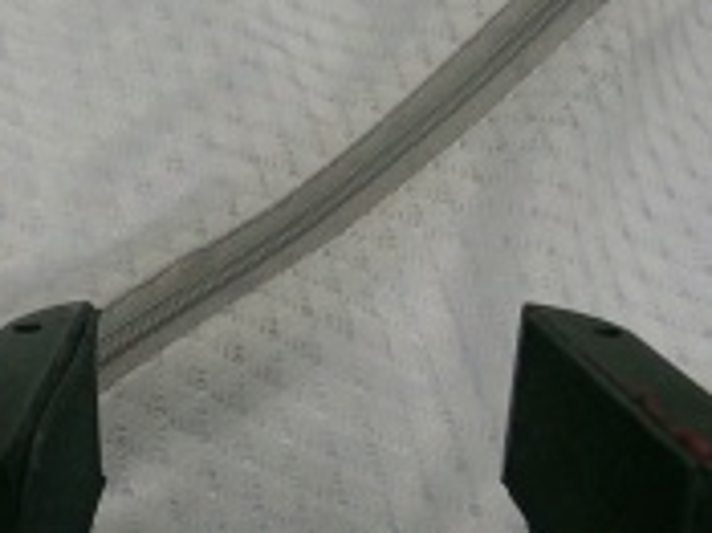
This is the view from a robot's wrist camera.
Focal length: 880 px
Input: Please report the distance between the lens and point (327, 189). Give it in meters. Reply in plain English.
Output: The distance from the camera to point (327, 189) is 0.161m.
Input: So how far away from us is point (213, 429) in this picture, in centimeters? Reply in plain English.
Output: The distance from the camera to point (213, 429) is 13.5cm.
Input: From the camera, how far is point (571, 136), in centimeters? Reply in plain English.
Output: The distance from the camera to point (571, 136) is 18.1cm.
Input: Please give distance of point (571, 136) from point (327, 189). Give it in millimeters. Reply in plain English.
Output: Point (571, 136) and point (327, 189) sit about 52mm from each other.
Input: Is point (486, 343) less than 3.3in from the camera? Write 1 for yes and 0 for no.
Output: 0
